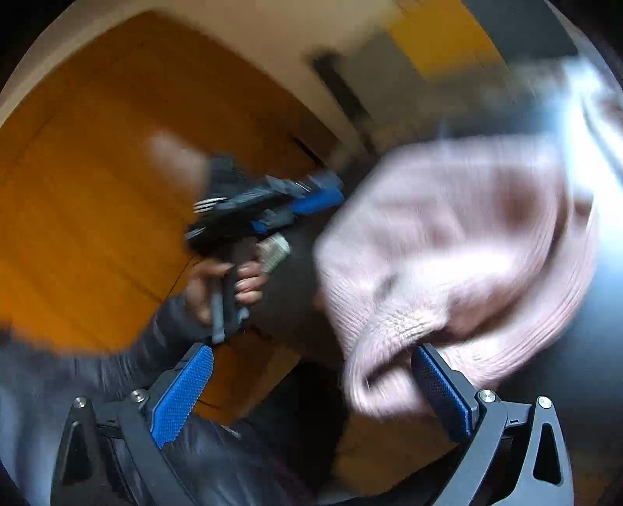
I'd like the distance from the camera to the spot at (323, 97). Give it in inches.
49.8 inches

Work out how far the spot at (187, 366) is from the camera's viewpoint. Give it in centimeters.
8.7 centimeters

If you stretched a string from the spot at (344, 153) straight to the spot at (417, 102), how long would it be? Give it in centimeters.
41.0 centimeters

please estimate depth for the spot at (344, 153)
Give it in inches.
38.4 inches

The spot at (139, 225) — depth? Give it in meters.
0.889 meters

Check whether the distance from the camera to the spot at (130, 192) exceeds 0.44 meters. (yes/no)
yes

